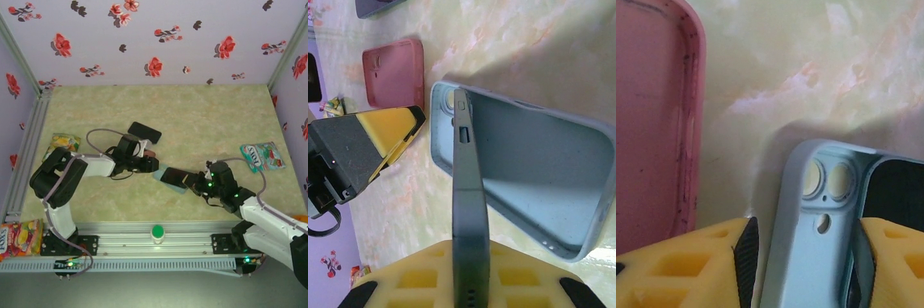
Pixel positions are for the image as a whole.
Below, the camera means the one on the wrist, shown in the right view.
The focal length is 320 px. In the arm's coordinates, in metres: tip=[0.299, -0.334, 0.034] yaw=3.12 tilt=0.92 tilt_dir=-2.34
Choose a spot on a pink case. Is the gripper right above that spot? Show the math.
Pink case: pixel (617, 122)
Where the gripper would land: (773, 205)
Offset right in the image ≈ -0.049 m
Offset up in the image ≈ 0.025 m
Image right, in the arm's axes = (cos(yaw), sin(yaw)) = (cos(3.12), sin(3.12)) = (-1.000, 0.022)
Image up, in the arm's axes = (-sin(yaw), cos(yaw)) = (-0.022, -1.000)
Move = offset right × image right + offset up × image up = -0.049 × (-1.000, 0.022) + 0.025 × (-0.022, -1.000) = (0.048, -0.026) m
Target = tip + move = (0.299, -0.334) + (0.048, -0.026) = (0.347, -0.360) m
Distance to move = √(0.048² + (-0.026)²) = 0.055 m
Lined up (within 0.02 m)? 0.055 ≥ 0.02, so no
